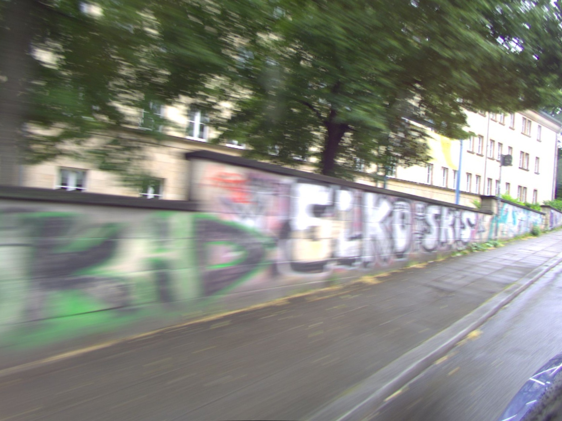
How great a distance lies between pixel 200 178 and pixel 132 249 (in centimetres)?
101

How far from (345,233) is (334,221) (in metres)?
0.39

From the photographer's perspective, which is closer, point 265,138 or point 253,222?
point 253,222

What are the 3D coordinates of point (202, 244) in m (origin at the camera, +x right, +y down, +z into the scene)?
(-0.87, 0.36, 3.82)

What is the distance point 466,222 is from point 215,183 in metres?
9.10

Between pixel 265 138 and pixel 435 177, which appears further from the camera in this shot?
pixel 435 177

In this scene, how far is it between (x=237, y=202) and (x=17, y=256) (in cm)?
222

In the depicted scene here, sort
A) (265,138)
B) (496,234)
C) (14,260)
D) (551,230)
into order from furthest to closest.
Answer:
1. (551,230)
2. (496,234)
3. (265,138)
4. (14,260)

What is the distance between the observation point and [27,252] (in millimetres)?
2598

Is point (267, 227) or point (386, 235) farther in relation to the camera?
point (386, 235)

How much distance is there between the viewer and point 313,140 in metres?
10.6

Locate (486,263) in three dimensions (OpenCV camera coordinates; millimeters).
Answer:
(4939, 1223, 8739)

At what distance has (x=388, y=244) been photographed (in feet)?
22.9

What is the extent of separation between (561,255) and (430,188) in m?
19.5

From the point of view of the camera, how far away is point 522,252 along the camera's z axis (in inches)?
436

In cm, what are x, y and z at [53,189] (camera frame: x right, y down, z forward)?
(-204, -18, 301)

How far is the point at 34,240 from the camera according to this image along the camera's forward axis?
2624 mm

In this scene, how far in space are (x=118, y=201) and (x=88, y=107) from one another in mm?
2128

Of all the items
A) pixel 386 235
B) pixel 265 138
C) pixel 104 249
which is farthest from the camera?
pixel 265 138

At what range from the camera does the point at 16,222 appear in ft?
8.24

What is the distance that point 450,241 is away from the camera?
9.65 meters

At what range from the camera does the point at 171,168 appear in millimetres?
16978

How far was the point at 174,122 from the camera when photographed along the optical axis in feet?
14.8
